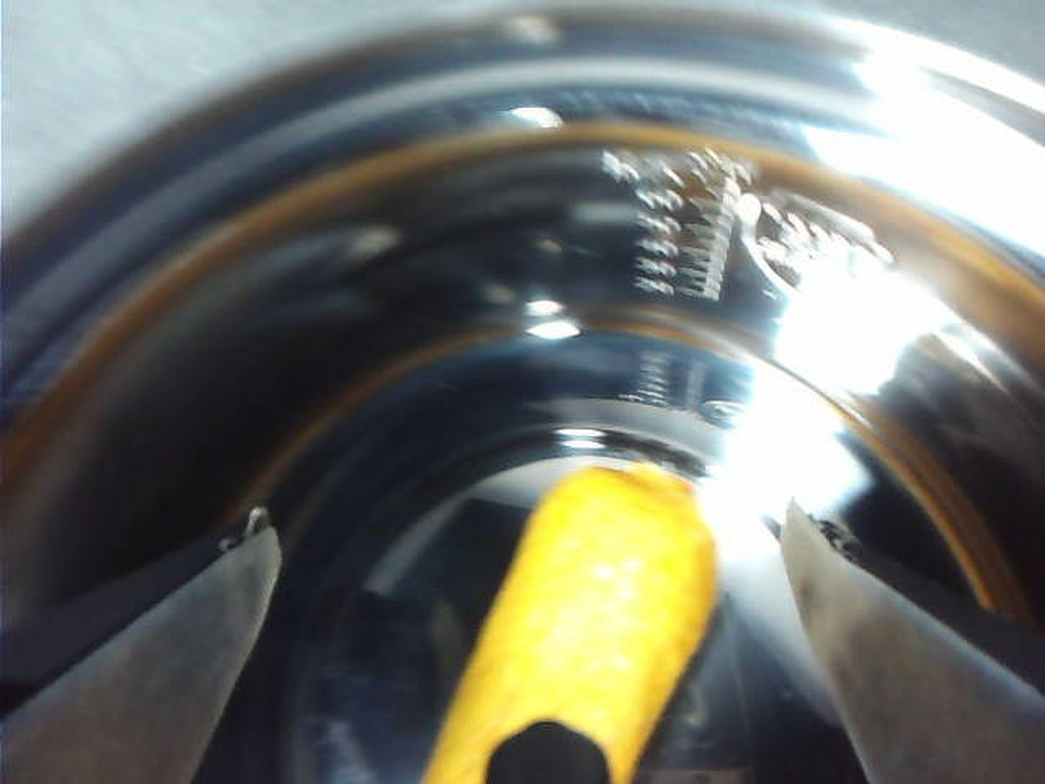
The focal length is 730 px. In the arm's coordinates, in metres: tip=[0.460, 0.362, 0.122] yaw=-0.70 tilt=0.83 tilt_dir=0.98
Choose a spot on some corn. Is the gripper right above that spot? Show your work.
Corn: at (595, 614)
Going straight down, the gripper lands at: (542, 551)
Offset right in the picture: about 0.012 m
Offset up in the picture: about -0.020 m
Picture right, in the arm's axes = (cos(yaw), sin(yaw)) = (cos(-0.70), sin(-0.70)) = (0.765, -0.644)
Picture up, in the arm's axes = (-sin(yaw), cos(yaw)) = (0.644, 0.765)
Move = offset right * picture right + offset up * picture up = 0.012 * (0.765, -0.644) + (-0.020) * (0.644, 0.765) = (-0.004, -0.023) m
New position = tip + move = (0.460, 0.362) + (-0.004, -0.023) = (0.456, 0.339) m
Distance to move = sqrt((-0.004)^2 + (-0.023)^2) = 0.023 m
Lined up (within 0.02 m)? 0.023 >= 0.02, so no
